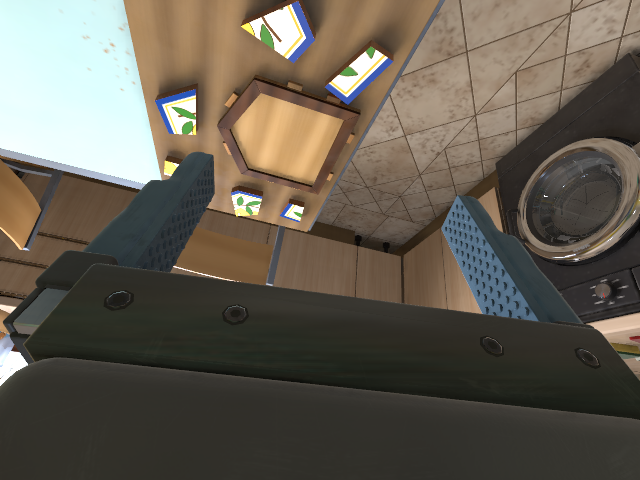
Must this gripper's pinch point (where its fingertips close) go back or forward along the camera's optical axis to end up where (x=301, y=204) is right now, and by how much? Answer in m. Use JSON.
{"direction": "forward", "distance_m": 0.523}

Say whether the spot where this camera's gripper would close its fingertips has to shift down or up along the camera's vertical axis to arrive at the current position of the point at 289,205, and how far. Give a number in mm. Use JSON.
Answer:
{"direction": "up", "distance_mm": 50}

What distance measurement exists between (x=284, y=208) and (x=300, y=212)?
3.5 cm

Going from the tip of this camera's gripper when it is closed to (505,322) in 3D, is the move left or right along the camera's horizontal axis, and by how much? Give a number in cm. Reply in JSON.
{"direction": "right", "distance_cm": 3.3}

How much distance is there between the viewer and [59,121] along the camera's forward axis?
557 mm

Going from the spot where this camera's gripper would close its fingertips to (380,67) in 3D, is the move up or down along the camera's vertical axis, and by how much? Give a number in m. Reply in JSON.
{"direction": "up", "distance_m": 0.187}

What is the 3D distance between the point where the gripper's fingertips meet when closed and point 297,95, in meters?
0.339

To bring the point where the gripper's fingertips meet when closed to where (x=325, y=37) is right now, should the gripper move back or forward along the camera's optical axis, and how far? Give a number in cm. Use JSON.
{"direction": "forward", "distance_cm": 22.8}

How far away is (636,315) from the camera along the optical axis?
872mm

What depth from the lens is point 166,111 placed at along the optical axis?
1.590ft

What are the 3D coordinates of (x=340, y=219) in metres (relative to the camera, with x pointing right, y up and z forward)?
(0.141, 0.141, 2.221)

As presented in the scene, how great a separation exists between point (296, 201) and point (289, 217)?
5.3 centimetres

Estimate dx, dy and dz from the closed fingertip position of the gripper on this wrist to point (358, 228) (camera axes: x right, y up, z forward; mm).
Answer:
(267, 60, 2150)

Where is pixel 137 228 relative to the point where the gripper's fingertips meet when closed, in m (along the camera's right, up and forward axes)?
(-0.059, -0.018, -0.059)

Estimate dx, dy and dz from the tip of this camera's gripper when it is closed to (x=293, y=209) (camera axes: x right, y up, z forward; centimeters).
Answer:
(-6.3, 4.3, 53.2)

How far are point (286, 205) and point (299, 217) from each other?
0.152ft

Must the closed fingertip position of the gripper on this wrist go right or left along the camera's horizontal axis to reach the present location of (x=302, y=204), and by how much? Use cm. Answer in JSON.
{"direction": "left", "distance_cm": 4.4}

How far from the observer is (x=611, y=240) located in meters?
0.968

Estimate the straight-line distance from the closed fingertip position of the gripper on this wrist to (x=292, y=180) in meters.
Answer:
0.468

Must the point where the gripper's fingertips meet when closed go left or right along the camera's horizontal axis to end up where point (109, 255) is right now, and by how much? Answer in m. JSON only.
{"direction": "left", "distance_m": 0.059}
